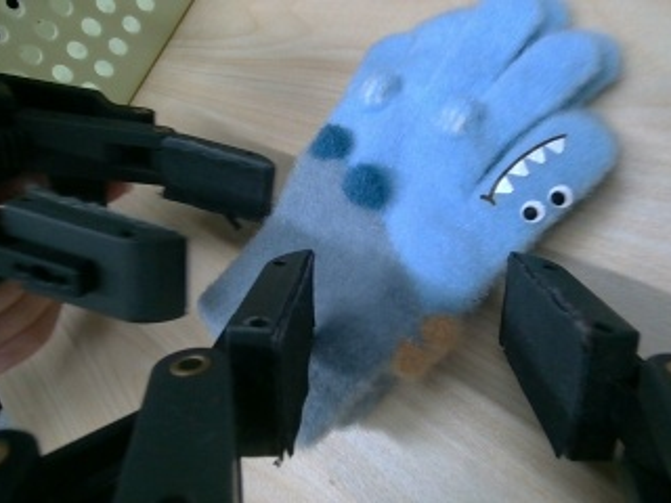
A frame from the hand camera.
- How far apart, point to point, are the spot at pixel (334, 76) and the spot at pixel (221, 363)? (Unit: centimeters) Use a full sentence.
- In the real scene, the spot at pixel (334, 76) and the spot at pixel (221, 363) are separated by 14.8 centimetres, point to point.
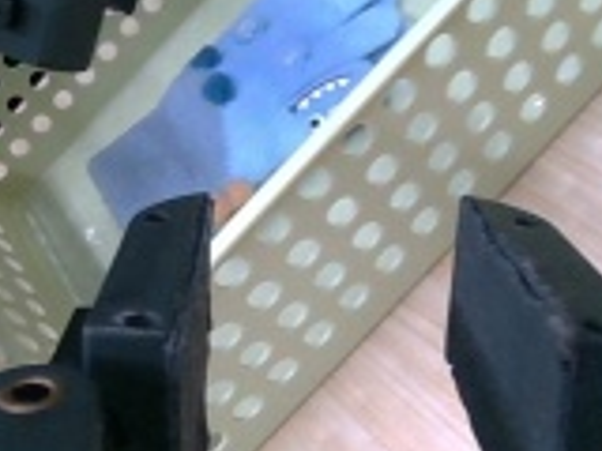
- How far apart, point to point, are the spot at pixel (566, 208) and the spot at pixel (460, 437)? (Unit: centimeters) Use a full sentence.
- In the real scene, the spot at pixel (566, 208) and the spot at pixel (460, 437) are separated by 7.3 centimetres, point to point.
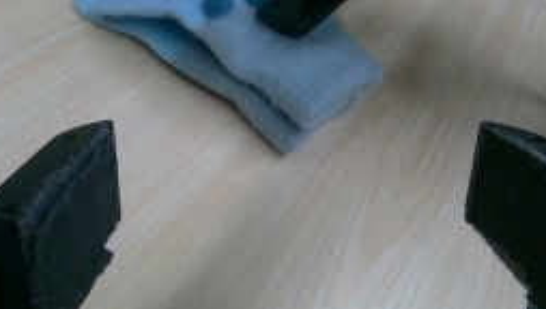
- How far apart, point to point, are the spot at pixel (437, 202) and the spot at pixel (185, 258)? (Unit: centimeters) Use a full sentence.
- In the real scene, the spot at pixel (437, 202) and the spot at pixel (185, 258) are separated by 11.9 centimetres, point to point.
